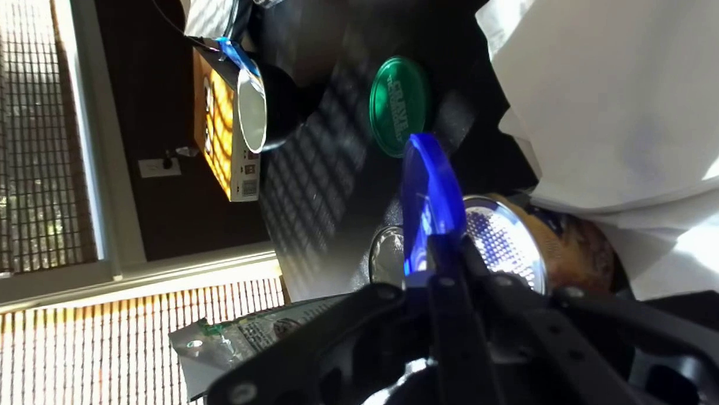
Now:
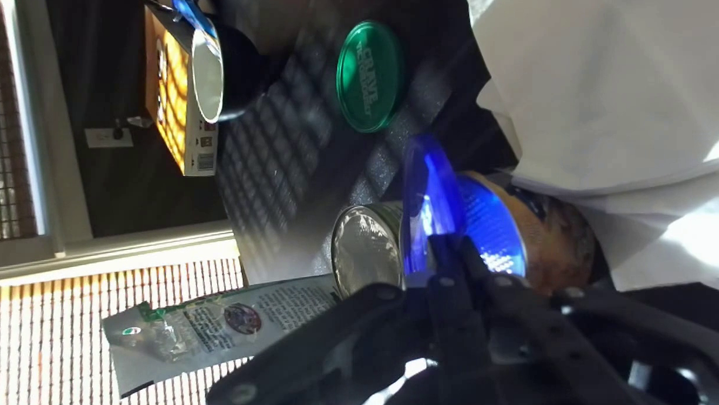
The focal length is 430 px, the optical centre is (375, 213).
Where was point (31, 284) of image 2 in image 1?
[92, 306]
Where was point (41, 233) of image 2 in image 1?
[101, 257]
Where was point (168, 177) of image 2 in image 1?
[215, 203]
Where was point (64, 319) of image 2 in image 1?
[122, 338]
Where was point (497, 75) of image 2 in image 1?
[515, 103]
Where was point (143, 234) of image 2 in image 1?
[191, 257]
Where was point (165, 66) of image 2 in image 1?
[212, 101]
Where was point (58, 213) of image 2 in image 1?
[116, 239]
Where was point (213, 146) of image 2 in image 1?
[256, 173]
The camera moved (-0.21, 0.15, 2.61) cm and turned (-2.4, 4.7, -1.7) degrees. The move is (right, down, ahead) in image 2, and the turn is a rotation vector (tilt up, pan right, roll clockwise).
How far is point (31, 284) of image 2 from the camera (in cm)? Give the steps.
In image 1: (92, 306)
Lens distortion: small
Corrected for the turn = (92, 306) rotated by (2.4, -4.7, 1.7) degrees = (38, 283)
Parallax in x = 38 - 31 = 7 px, too small to triangulate
Depth by eye: about 105.4 cm
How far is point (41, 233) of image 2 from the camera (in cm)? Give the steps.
In image 1: (101, 257)
Lens distortion: small
Corrected for the turn = (101, 257) rotated by (2.4, -4.7, 1.7) degrees = (49, 232)
Parallax in x = 49 - 41 = 8 px, too small to triangulate
Depth by eye: about 110.9 cm
